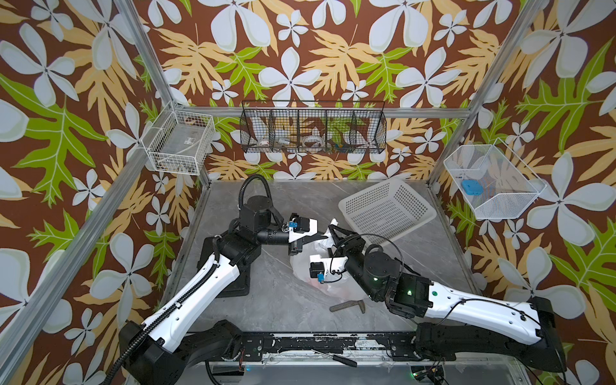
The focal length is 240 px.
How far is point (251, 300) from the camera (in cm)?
85.6
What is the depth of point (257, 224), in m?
0.532
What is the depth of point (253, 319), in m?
0.818
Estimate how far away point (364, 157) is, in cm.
115.4
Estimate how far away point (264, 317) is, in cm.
81.9
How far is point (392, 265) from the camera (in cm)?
46.3
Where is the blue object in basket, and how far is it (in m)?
(472, 187), 0.841 m
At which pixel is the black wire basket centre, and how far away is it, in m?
(283, 126), 1.009 m
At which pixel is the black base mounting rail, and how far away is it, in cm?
(402, 342), 76.6 cm
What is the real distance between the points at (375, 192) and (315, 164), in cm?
32.8
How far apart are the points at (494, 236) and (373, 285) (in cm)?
64.7
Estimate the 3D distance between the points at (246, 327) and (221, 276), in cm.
43.0
